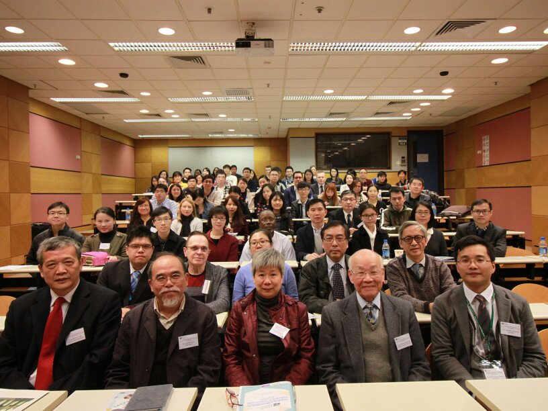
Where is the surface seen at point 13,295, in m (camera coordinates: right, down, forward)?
(-3.49, 1.20, 4.52)

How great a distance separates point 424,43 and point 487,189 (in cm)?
698

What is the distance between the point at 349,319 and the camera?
2.07m

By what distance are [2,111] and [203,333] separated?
7.48 metres

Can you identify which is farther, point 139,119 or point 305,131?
point 305,131

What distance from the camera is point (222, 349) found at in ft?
7.77

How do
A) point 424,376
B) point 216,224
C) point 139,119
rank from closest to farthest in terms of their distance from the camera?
point 424,376, point 216,224, point 139,119

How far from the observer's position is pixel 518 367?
2020 millimetres

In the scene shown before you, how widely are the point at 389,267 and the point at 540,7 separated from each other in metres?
4.45

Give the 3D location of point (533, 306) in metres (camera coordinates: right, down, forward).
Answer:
(2.12, 0.83, 2.75)

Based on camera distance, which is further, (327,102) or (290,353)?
(327,102)

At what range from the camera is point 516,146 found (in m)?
9.32

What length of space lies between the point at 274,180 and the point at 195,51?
11.2ft

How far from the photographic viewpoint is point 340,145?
1362 centimetres

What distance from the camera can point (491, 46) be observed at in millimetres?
5750

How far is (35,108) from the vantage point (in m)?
8.69

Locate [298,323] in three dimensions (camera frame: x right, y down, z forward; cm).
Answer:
(16, 79, 225)

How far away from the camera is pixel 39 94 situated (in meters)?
8.14

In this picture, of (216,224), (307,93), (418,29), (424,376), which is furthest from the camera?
(307,93)

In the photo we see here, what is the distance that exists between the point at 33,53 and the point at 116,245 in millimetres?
3967

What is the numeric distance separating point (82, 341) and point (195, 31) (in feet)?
14.8

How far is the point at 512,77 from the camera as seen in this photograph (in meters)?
7.43

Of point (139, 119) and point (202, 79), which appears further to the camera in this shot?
point (139, 119)
